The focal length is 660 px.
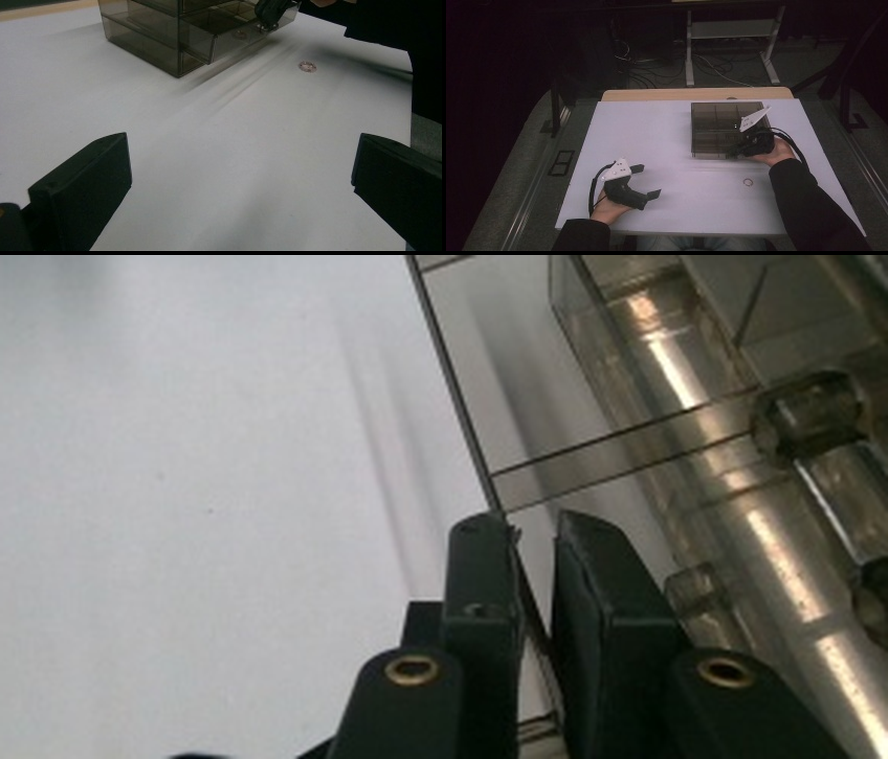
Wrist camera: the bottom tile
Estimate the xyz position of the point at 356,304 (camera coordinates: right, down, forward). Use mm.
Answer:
(-29, -68, 223)

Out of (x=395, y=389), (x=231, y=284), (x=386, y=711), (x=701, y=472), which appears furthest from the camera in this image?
(x=231, y=284)

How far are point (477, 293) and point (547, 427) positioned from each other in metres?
0.06

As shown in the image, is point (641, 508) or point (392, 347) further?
point (392, 347)

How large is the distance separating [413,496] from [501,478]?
0.03m

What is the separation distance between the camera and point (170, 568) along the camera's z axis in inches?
7.45

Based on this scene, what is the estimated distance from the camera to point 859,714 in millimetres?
130

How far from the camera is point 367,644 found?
0.559ft

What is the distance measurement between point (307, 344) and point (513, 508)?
9.2 centimetres

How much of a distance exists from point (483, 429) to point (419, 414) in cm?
2.0

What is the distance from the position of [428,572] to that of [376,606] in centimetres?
1.6

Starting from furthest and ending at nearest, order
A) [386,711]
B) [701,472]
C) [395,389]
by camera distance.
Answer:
1. [395,389]
2. [701,472]
3. [386,711]

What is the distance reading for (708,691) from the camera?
0.209ft

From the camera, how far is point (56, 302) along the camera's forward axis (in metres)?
0.25

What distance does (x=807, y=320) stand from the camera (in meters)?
0.09

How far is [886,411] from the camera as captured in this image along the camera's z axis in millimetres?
76

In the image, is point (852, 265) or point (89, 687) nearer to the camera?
point (852, 265)

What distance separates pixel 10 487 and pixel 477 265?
16.7 cm

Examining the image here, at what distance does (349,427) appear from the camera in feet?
0.66

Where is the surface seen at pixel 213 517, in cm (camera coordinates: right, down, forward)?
(-6.7, 0.3, 19.5)

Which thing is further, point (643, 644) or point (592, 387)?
point (592, 387)

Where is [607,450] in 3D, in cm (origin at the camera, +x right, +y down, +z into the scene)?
(4.6, -1.6, 18.3)

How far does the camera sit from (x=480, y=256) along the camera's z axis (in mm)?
224
